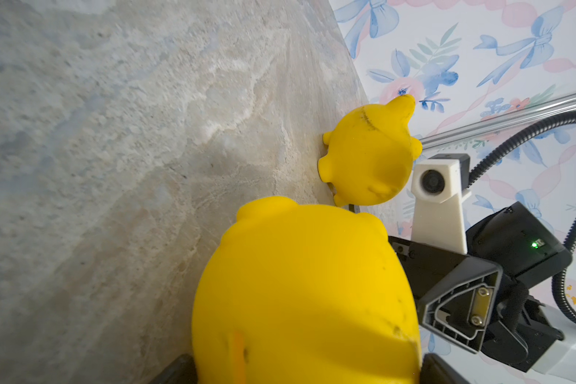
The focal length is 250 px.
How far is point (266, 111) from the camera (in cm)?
20.5
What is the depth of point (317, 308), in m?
0.08
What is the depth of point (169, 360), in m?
0.11
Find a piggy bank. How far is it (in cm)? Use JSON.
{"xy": [374, 151], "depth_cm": 25.2}
